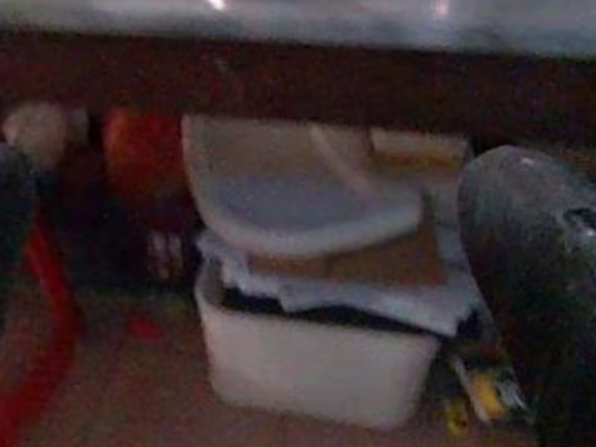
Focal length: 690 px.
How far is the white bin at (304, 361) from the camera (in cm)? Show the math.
Physical span ≈ 30.2 cm
Edge pixels: (202, 328), (419, 398)
Apparent span = √((419 - 202)² + (398 - 328)²) = 228 px
Distance from the camera = focal length × physical span / apparent span = 690 × 30.2 / 228 = 91.4 cm
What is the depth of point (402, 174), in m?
0.949
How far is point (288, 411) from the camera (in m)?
0.961
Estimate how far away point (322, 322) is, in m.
0.840
